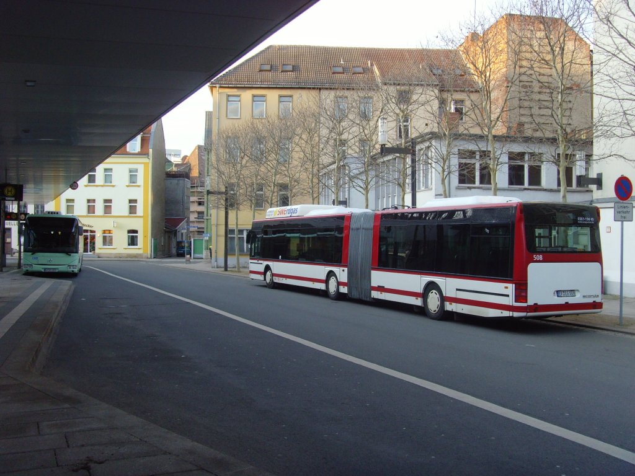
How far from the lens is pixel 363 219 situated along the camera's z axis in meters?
20.4

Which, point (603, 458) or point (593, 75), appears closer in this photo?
point (603, 458)

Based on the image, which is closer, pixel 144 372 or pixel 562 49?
pixel 144 372

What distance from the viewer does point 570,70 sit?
1805 cm

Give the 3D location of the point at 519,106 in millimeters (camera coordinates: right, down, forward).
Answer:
(6054, -3921, 18625)

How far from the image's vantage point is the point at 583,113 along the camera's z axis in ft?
84.6

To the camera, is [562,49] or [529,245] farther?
[562,49]

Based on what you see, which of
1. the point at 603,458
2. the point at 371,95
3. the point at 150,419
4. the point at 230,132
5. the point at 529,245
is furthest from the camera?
the point at 230,132

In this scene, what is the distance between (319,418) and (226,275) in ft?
104

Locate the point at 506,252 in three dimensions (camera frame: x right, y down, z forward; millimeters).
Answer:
(4203, 323, 13820)

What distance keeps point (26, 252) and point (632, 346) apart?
94.0ft

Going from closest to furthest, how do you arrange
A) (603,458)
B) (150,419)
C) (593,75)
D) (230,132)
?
(603,458) → (150,419) → (593,75) → (230,132)

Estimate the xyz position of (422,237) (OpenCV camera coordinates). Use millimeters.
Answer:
(2863, -25, 16969)

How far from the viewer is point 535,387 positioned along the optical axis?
822 centimetres

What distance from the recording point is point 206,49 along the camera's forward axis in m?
9.28

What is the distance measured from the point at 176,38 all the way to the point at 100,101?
5096mm

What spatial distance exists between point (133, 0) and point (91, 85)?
4.90 m

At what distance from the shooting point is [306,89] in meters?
54.8

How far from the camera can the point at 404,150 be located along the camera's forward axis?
794 inches

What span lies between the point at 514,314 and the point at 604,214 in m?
9.96

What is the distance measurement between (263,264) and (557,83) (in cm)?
1457

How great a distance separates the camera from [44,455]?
5.06 m

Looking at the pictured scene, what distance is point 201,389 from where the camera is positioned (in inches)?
311
